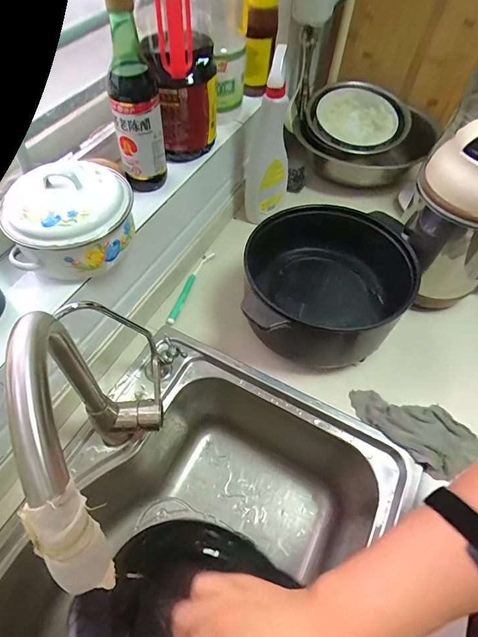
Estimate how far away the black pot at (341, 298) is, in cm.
58.3
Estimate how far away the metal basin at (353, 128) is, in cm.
90.7
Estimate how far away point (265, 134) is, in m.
0.67
